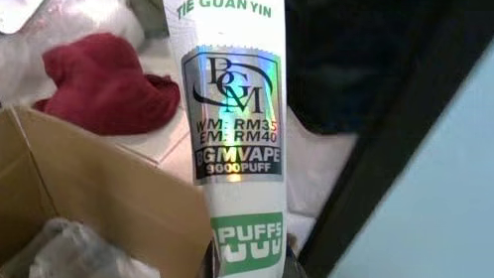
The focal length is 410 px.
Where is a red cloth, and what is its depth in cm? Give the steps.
Pixel: (105, 95)
Opposite edges: (43, 58), (174, 112)
Span in the image = √((174 − 43)² + (112 − 58)²) = 142 px
True span ≈ 35.9 cm
Depth = focal length × true span ÷ span in the image = 410 × 35.9 ÷ 142 = 103.7 cm
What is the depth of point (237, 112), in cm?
6.6
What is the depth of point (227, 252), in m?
0.067
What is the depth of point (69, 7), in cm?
102.9
